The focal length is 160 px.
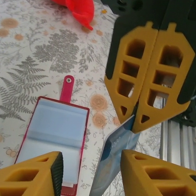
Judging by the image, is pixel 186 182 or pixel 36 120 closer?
pixel 186 182

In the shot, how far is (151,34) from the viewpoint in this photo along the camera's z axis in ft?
0.287

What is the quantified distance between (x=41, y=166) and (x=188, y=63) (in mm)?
85

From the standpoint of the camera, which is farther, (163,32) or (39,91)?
(39,91)

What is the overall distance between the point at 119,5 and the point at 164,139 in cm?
30.9

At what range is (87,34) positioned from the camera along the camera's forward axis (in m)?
0.459

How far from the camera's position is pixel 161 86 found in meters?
0.092

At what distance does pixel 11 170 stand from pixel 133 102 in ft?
0.242

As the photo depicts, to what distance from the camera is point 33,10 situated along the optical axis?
1.470 feet

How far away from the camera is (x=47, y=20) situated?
1.453 feet

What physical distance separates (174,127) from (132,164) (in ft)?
1.125

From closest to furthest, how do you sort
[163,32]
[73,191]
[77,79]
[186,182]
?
[186,182] < [163,32] < [73,191] < [77,79]

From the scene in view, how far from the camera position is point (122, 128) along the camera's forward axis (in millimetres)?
90

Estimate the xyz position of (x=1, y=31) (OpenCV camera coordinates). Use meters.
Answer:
(-0.232, -0.160, 0.376)

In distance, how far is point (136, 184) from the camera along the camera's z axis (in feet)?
0.215

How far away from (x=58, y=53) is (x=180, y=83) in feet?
1.150

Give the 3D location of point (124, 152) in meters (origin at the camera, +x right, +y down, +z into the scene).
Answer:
(0.014, 0.029, 0.087)

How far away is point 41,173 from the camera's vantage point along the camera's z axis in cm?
6.5

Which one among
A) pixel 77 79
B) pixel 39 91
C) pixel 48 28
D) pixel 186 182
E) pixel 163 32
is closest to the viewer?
pixel 186 182

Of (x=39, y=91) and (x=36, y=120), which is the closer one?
(x=36, y=120)

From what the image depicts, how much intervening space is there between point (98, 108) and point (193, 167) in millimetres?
223

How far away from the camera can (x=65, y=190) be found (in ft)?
0.810

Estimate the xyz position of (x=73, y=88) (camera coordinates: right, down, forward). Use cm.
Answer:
(-5.4, -2.2, 35.2)
